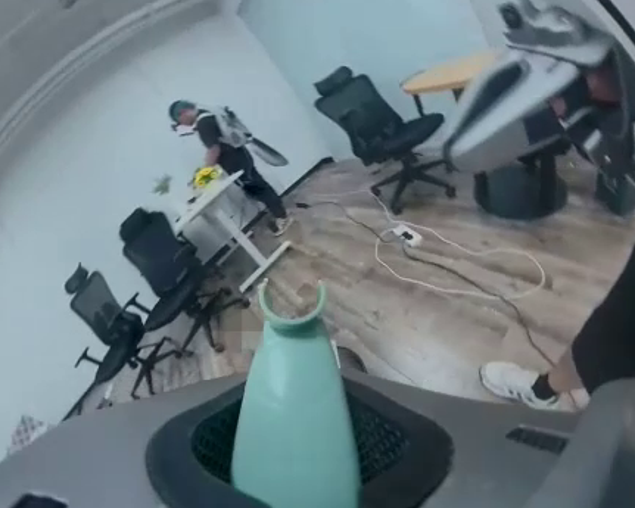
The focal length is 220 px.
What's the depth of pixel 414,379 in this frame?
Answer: 0.75 meters
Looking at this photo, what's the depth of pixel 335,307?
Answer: 1.21 meters
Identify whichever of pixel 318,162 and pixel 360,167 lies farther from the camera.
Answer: pixel 318,162
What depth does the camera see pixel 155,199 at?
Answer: 2.15 meters
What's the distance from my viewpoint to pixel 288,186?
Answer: 3.12 meters
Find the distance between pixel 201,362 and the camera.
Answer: 1.36 meters
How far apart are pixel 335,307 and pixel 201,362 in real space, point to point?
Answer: 1.06 meters
